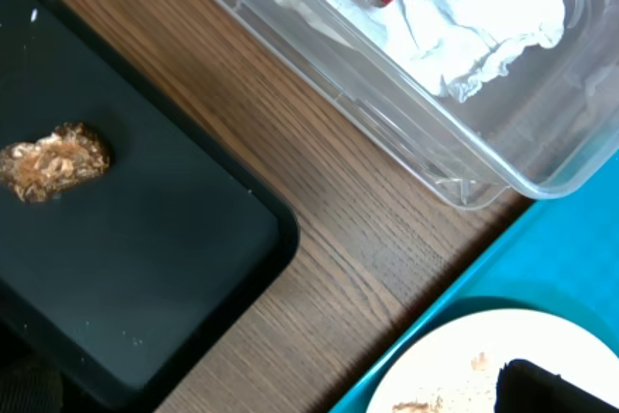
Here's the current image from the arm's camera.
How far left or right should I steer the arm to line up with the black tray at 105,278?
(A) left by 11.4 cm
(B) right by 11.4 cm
(A) left by 11.4 cm
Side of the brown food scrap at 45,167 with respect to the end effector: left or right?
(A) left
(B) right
(A) left
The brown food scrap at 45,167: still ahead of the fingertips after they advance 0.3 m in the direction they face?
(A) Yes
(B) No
(B) No
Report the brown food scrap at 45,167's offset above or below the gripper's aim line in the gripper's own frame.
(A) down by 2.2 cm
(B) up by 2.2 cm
(A) down by 2.2 cm
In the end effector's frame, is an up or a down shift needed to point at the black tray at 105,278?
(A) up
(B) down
(B) down
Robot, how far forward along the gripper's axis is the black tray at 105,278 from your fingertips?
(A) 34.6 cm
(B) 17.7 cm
(B) 17.7 cm
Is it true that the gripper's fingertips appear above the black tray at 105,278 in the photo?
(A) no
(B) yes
(A) no
